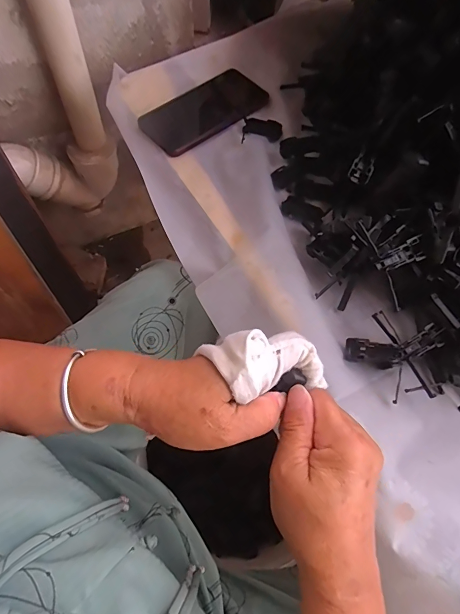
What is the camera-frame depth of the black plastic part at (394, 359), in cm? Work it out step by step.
Edges: (343, 348), (442, 391)
Actual size parallel to the image plane ≈ 9.6 cm
Apparent size = √((442 - 343)² + (391 - 348)²) = 108 px
Focal length ≈ 380 px
Distance from the camera = focal length · actual size / apparent size = 380 · 9.6 / 108 = 33.8 cm
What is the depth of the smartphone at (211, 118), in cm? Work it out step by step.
Edges: (151, 140), (257, 84)
Actual size parallel to the image plane ≈ 15.3 cm
Apparent size = √((257 - 151)² + (140 - 84)²) = 120 px
Distance from the camera = focal length · actual size / apparent size = 380 · 15.3 / 120 = 48.5 cm
